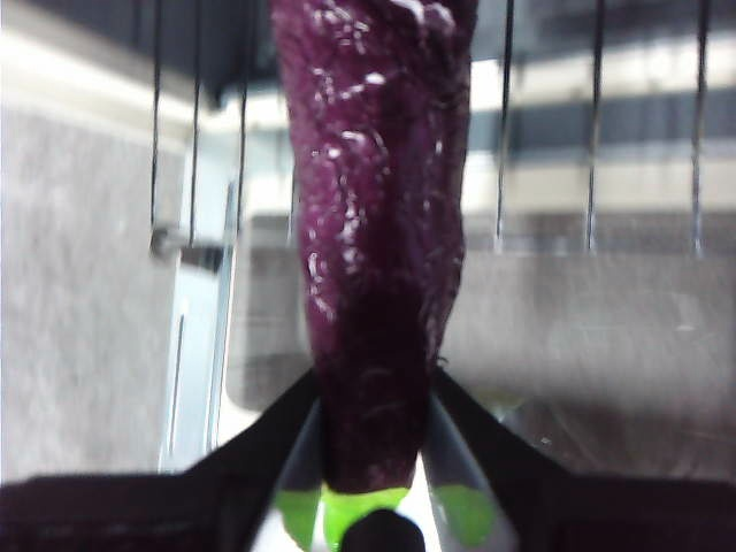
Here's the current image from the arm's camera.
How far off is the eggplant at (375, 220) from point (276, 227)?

~19.0 cm

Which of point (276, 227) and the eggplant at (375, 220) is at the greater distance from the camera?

point (276, 227)

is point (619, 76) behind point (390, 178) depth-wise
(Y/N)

Y

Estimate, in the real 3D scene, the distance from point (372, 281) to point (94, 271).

~29.9 cm

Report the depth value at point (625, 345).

~19.8 cm

